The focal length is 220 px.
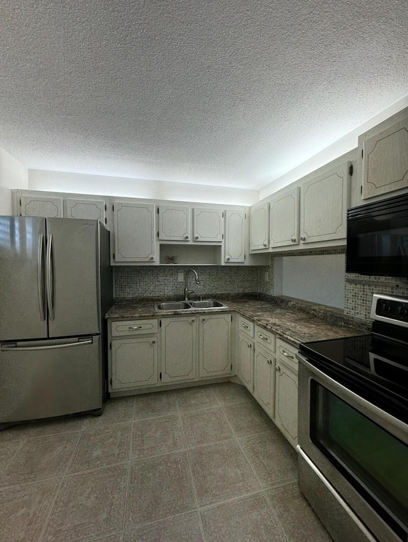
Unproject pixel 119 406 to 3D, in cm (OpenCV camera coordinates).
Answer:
(-83, 133, 220)

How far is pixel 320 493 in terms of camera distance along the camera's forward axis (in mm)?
1161

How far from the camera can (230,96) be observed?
1464mm

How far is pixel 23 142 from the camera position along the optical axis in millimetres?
2057

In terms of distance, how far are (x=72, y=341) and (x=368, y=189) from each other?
2506 mm

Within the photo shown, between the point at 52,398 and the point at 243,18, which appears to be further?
the point at 52,398

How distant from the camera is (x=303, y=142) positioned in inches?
80.4

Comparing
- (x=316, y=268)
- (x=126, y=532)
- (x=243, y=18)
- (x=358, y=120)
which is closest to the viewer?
(x=243, y=18)

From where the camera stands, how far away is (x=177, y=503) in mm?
1300

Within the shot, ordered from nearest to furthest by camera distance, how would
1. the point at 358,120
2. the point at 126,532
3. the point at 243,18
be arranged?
the point at 243,18, the point at 126,532, the point at 358,120

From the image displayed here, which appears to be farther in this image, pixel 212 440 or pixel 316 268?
pixel 316 268

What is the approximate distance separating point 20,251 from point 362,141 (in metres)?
2.61

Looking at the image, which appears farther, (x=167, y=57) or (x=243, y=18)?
(x=167, y=57)

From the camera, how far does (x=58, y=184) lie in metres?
2.71

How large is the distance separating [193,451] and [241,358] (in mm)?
978

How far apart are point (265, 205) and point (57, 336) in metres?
2.44

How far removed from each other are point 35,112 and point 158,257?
1605 millimetres

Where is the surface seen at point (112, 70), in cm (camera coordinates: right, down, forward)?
(-51, -112, 125)

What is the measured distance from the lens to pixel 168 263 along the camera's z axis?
2979 mm

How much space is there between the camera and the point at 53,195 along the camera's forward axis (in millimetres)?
2393

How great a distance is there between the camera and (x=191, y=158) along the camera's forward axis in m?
2.37

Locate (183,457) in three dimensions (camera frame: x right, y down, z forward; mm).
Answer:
(-149, 1337, 1610)

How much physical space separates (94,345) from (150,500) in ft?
3.92
